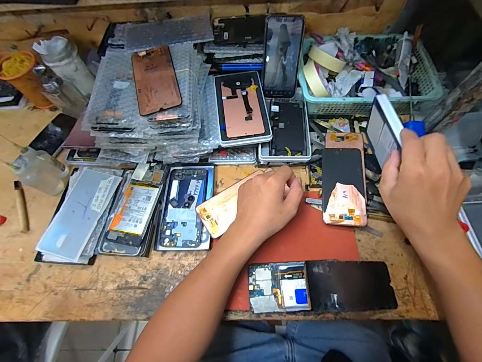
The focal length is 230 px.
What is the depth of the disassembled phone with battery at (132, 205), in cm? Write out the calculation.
Edges: (151, 164), (130, 257)
True size across the view: about 17.8 cm
Size in the image = sqrt((151 - 130)^2 + (257 - 164)^2) = 95 px
Depth = focal length * true size / size in the image = 230 * 17.8 / 95 = 43.1 cm
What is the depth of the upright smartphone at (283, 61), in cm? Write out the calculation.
Edges: (285, 14), (280, 97)
True size across the view: about 17.0 cm
Size in the image = sqrt((285 - 280)^2 + (97 - 14)^2) = 83 px
Depth = focal length * true size / size in the image = 230 * 17.0 / 83 = 47.1 cm
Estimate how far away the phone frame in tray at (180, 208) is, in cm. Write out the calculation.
Edges: (187, 166), (182, 250)
True size across the view: about 16.4 cm
Size in the image = sqrt((187 - 182)^2 + (250 - 166)^2) = 84 px
Depth = focal length * true size / size in the image = 230 * 16.4 / 84 = 44.9 cm
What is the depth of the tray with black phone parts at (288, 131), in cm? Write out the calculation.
Edges: (285, 99), (285, 164)
True size across the view: about 13.5 cm
Size in the image = 164 - 99 = 65 px
Depth = focal length * true size / size in the image = 230 * 13.5 / 65 = 47.8 cm
